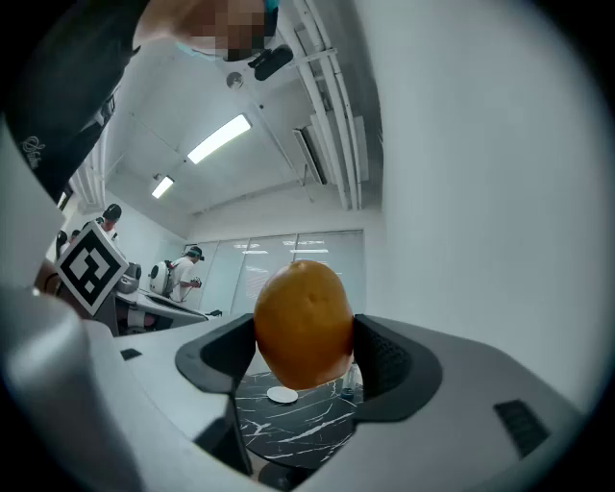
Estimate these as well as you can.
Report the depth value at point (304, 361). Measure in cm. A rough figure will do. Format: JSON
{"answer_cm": 6}
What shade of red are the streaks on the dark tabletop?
The streaks are white, not red.
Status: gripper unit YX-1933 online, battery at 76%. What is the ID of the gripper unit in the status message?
The gripper unit's ID is YX-1933.
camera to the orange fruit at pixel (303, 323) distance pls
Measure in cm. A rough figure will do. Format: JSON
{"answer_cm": 7}
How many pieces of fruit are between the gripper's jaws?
Just one
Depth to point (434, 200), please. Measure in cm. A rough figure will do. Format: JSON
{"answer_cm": 43}
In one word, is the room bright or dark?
Bright
